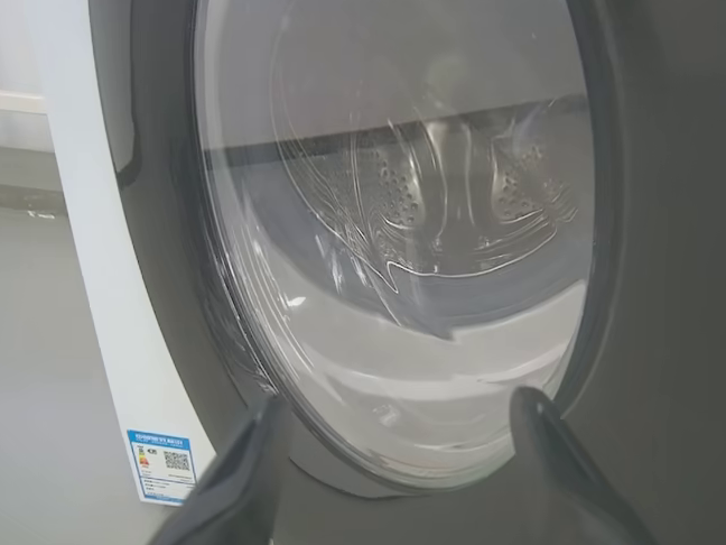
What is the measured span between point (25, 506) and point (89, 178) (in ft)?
1.404

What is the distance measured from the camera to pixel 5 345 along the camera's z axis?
0.920 metres

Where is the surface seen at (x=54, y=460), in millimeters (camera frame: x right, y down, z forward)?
(-386, 236, 708)

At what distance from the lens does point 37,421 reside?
2.526ft

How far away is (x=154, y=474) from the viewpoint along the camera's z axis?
605 millimetres

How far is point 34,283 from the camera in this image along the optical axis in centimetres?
110.2

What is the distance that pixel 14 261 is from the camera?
1168 mm

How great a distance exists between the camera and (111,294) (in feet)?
1.655

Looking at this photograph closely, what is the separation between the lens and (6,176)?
4.463 feet

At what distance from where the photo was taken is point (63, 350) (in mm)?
914

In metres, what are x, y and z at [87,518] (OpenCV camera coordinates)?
(-0.311, 0.280, 0.634)

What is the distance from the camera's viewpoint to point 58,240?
1261mm

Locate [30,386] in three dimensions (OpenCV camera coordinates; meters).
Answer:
(-0.482, 0.167, 0.833)
